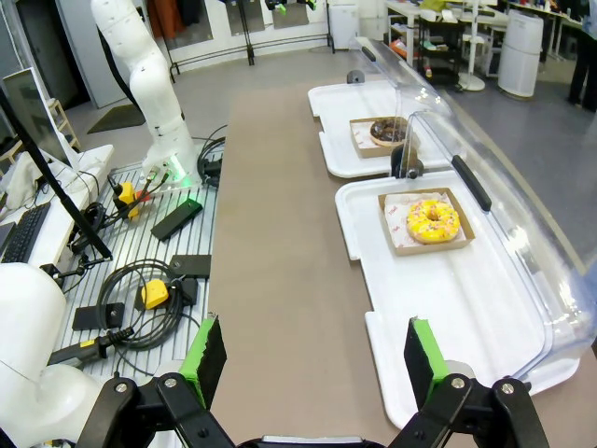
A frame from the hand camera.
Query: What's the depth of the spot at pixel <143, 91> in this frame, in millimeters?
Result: 764 mm.
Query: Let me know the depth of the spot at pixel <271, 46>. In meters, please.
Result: 4.100 m.
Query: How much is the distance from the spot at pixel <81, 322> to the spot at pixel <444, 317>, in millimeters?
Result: 775 mm.
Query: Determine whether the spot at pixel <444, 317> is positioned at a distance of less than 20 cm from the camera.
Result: No.
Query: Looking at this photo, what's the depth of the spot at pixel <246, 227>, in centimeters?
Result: 63.9 cm.
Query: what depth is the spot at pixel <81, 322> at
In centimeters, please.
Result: 67.7 cm.
